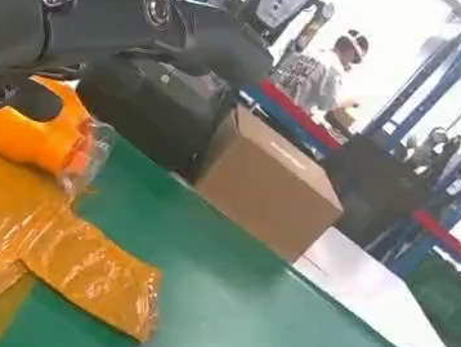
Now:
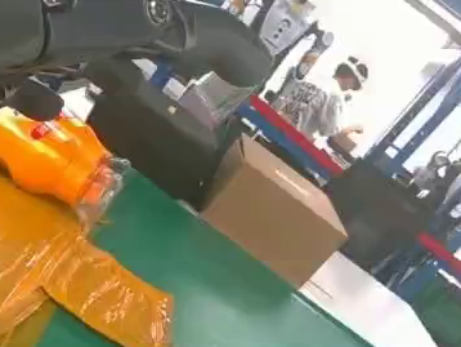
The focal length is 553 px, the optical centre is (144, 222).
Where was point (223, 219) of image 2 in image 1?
[216, 193]
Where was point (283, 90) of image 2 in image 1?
[282, 64]
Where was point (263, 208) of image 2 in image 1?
[257, 181]
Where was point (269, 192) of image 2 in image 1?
[264, 165]
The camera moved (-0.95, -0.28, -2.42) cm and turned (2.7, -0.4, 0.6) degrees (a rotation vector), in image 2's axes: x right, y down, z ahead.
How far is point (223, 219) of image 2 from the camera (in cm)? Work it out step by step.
Same point in image 1: (216, 193)
Lens distortion: small
With the camera's turn undone = (216, 193) rotated by (-2.7, 0.4, -0.6) degrees = (220, 218)
Disparity in x = 220 - 223 = -3 px, too small to triangulate
Depth by eye ~ 93.4 cm
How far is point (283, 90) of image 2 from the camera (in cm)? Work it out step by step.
Same point in image 1: (282, 64)
Lens distortion: small
With the camera's turn undone = (282, 64) rotated by (-2.7, 0.4, -0.6) degrees = (283, 90)
Disparity in x = 283 - 283 = 0 px, too small to triangulate
Depth by eye ~ 345.9 cm
